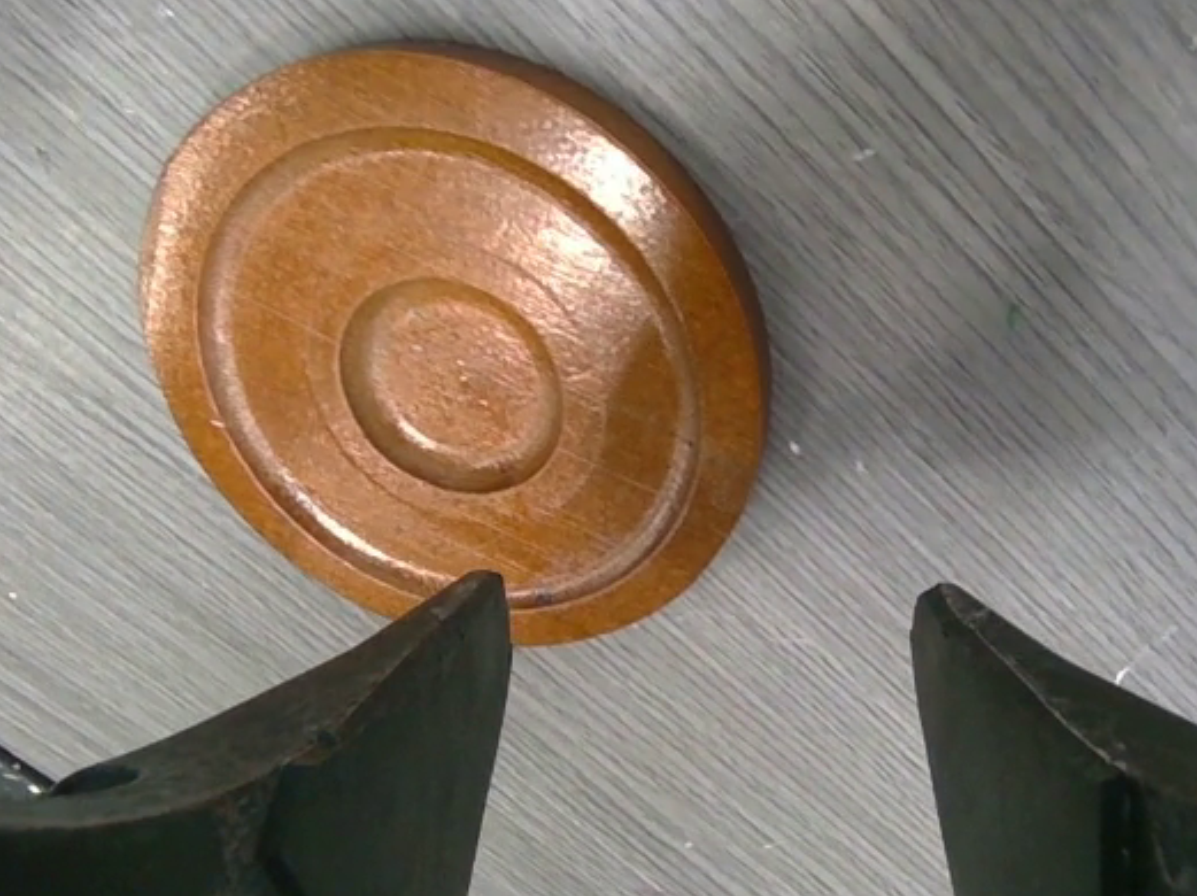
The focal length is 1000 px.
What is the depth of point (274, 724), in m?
0.090
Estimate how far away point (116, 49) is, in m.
0.158
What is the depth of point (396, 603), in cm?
19.5
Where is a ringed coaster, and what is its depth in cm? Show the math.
Position in the image: (458, 341)
Edges: (140, 273), (766, 400)
Span in pixels = sqrt((766 - 140)^2 + (400 - 273)^2) = 639 px
True span ≈ 10.8 cm
Depth = focal length * true span / span in pixels = 1000 * 10.8 / 639 = 16.9 cm
